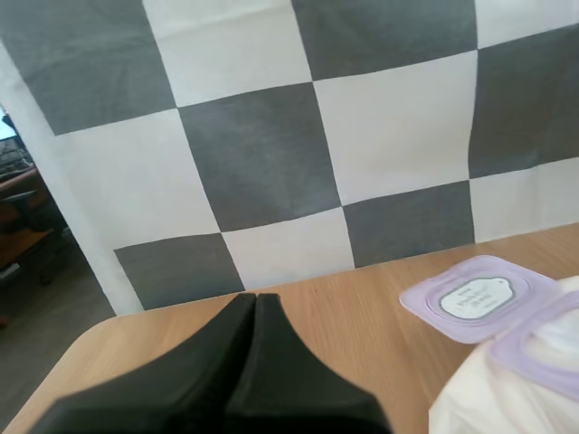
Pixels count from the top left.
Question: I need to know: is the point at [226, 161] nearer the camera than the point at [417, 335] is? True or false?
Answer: False.

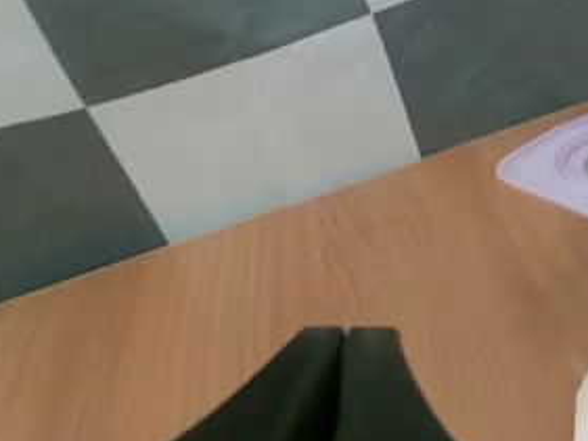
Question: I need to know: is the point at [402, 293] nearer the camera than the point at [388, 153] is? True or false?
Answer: True.

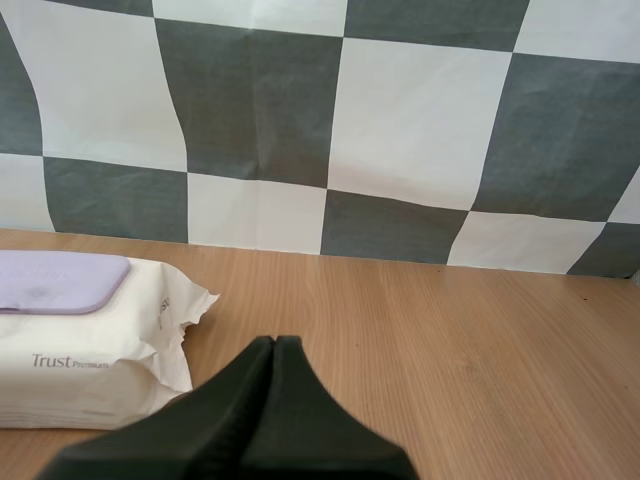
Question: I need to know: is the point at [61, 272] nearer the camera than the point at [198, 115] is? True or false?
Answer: True.

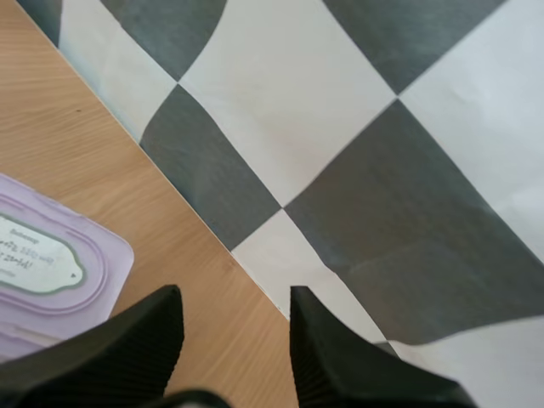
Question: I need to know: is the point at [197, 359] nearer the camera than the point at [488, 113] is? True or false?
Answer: False.

